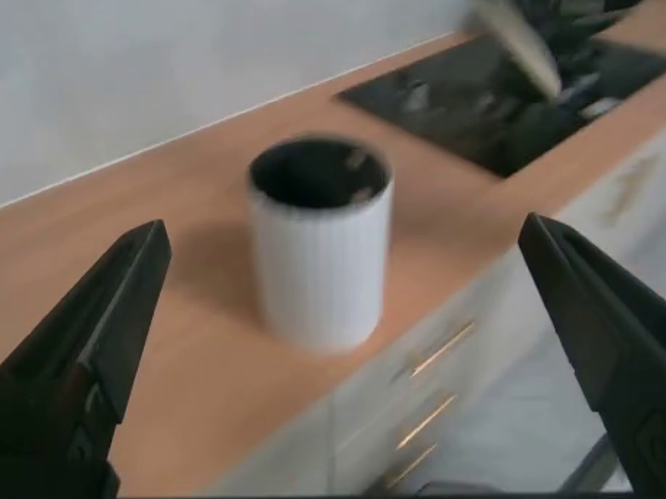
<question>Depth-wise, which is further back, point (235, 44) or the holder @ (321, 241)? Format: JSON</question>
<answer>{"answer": "point (235, 44)"}</answer>
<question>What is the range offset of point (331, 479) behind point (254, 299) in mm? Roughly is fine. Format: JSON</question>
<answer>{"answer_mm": 149}</answer>
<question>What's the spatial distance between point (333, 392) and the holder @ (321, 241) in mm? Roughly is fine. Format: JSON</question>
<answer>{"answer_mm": 187}</answer>
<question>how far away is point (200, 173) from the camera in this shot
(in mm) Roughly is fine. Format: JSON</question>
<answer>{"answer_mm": 794}</answer>
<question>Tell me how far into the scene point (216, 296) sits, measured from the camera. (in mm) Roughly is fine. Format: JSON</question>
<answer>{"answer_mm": 589}</answer>
